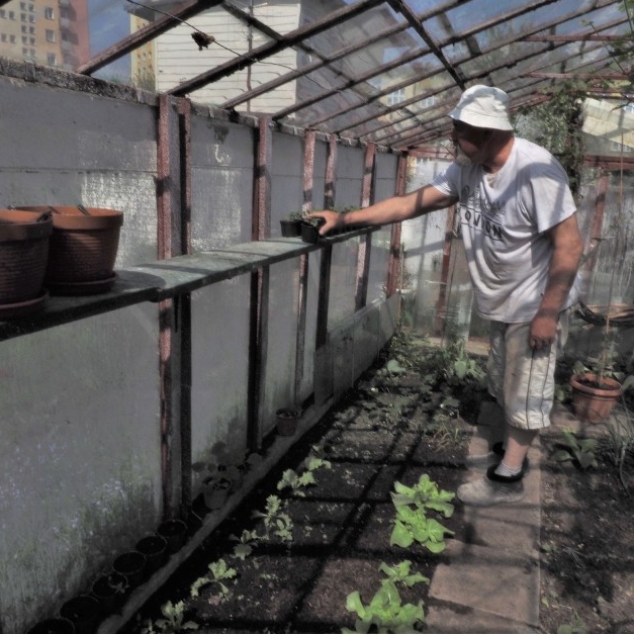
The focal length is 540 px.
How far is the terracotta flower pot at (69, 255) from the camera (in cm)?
139.9
